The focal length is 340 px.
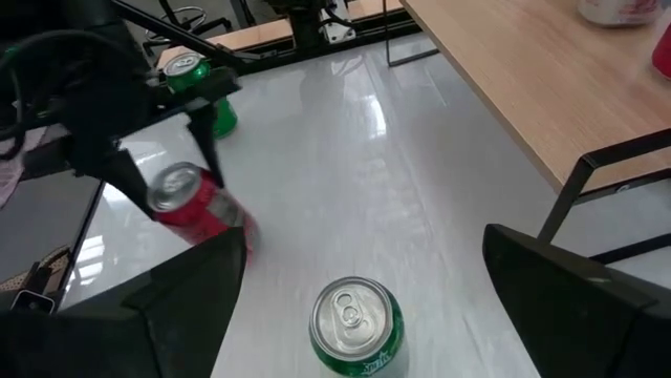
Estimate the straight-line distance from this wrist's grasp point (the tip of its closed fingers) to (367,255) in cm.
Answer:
28.0

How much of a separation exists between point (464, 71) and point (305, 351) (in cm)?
30.8

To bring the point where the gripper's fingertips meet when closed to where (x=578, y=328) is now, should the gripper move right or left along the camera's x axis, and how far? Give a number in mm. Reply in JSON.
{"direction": "right", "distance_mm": 41}

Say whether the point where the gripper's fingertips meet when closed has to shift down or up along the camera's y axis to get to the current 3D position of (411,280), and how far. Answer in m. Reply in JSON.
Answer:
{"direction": "down", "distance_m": 0.077}

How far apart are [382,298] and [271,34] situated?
0.68 m

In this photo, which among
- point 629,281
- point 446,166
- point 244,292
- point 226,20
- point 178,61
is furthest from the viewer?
point 226,20

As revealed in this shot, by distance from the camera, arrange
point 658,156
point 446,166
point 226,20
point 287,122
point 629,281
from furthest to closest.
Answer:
1. point 226,20
2. point 287,122
3. point 446,166
4. point 658,156
5. point 629,281

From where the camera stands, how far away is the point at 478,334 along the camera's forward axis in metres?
0.31

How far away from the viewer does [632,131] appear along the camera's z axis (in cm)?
23.9

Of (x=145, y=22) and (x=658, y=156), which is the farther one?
(x=145, y=22)

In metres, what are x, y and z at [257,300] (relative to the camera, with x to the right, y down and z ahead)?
(-0.084, 0.123, 0.374)

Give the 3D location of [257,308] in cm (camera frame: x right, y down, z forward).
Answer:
(-8.3, 12.9, 36.9)

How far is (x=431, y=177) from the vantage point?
431mm

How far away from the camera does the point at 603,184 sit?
21.6cm

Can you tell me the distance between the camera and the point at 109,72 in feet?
0.78

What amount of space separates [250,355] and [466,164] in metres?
0.34

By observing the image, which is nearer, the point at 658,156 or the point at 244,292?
the point at 658,156

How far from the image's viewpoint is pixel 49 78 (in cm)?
22.3

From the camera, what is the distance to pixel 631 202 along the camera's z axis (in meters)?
0.36

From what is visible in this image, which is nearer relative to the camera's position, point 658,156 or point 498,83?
point 658,156

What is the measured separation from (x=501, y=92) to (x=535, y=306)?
9.84 inches

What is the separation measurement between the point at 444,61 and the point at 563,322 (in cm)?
57.7

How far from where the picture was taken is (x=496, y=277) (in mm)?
100

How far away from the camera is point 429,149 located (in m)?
0.46

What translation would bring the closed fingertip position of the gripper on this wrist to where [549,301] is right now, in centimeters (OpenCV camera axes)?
(4.0, 0.8, -3.0)

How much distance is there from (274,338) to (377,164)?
0.25 metres

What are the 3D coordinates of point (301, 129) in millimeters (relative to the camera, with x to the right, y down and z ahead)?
(-51, -94, 536)
